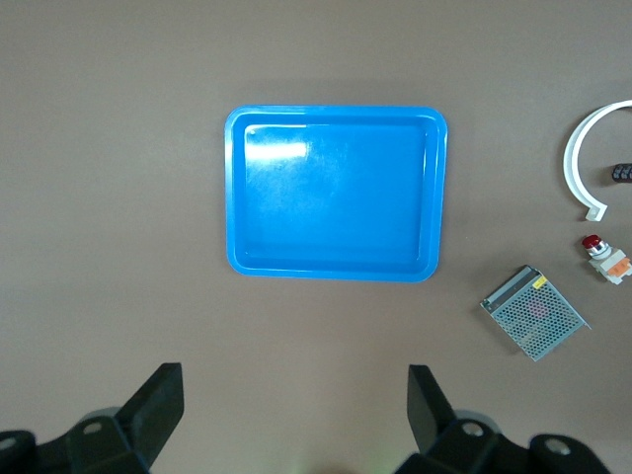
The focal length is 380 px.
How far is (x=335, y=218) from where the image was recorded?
625 millimetres

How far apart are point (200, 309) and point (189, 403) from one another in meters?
0.186

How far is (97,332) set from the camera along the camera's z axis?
690 mm

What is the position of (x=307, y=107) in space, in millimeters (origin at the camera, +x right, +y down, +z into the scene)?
(-17, -201, 572)

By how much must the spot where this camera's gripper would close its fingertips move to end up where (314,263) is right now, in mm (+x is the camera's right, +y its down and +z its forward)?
(3, -26, 469)

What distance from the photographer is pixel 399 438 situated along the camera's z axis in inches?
26.99

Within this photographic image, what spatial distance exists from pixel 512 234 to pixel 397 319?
230mm

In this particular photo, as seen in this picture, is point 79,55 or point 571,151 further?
point 79,55

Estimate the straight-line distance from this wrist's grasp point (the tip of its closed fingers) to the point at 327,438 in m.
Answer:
0.610

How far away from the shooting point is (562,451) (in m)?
0.093

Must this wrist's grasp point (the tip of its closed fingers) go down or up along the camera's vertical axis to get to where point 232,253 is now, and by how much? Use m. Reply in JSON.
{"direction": "up", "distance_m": 0.043}

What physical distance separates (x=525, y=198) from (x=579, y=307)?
0.204m

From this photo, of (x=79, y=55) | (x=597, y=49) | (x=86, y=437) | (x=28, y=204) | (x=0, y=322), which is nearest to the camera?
(x=86, y=437)

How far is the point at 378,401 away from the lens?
676 mm

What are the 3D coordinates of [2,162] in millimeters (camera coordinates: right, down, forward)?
(-540, -135, 647)

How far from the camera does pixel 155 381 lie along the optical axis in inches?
5.19

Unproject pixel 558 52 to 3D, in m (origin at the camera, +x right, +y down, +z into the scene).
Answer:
(0.353, -0.278, 0.559)

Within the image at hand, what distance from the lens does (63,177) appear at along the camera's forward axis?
0.645 meters

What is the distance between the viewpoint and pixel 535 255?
61.3 centimetres

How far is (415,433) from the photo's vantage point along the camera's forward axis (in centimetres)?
14.0

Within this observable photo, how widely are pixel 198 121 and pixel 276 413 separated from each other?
524mm

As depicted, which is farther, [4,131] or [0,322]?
[0,322]

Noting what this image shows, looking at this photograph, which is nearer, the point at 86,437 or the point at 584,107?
the point at 86,437

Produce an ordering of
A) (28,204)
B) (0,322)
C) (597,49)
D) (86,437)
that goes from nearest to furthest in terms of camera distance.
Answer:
(86,437)
(597,49)
(28,204)
(0,322)

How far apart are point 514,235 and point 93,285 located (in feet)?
2.373

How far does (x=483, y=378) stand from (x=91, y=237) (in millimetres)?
721

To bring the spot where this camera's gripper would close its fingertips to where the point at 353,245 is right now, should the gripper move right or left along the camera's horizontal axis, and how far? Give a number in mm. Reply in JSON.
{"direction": "right", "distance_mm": 66}
